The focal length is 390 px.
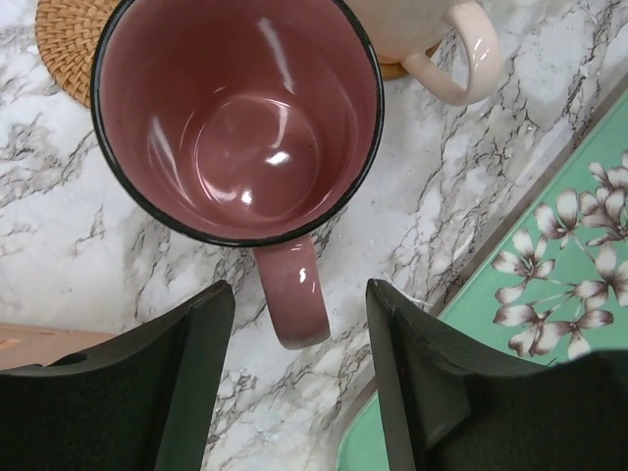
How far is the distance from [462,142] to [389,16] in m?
0.107

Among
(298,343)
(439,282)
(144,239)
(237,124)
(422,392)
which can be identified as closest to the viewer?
(422,392)

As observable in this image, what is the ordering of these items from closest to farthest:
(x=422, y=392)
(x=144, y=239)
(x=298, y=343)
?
(x=422, y=392) < (x=298, y=343) < (x=144, y=239)

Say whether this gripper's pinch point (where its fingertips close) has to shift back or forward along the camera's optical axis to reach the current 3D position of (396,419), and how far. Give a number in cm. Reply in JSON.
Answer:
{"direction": "back", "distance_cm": 5.1}

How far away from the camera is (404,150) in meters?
0.247

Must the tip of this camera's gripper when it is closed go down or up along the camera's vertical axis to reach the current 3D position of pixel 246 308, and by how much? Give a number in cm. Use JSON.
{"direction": "down", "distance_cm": 2.4}

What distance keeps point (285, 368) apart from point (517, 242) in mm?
173

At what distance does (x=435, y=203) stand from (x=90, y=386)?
22.8 centimetres

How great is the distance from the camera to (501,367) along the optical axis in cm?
6.6

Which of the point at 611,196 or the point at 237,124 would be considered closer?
the point at 237,124

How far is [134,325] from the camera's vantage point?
9.19 inches

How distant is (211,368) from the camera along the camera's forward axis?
118 millimetres

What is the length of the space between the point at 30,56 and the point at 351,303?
0.789 ft

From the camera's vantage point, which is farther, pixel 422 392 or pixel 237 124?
pixel 237 124

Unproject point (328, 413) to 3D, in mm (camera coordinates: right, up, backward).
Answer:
(7, -112, -248)

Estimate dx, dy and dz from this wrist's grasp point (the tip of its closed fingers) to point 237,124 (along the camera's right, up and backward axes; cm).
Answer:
(-3.1, 7.4, -3.4)

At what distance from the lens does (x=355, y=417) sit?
24.4 centimetres

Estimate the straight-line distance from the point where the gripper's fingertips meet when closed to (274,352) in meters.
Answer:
0.109

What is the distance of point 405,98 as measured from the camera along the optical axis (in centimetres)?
24.6

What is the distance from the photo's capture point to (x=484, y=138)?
0.827 feet

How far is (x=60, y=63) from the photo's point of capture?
21.8 cm

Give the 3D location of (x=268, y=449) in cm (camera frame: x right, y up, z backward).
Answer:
(-3.2, -13.4, -24.5)

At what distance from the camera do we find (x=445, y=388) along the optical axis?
6.1cm

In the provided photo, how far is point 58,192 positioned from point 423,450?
0.241 meters

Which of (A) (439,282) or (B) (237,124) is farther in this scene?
(A) (439,282)

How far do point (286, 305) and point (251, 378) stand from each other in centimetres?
13.5

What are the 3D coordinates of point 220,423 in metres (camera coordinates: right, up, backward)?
(-0.061, -0.115, -0.241)
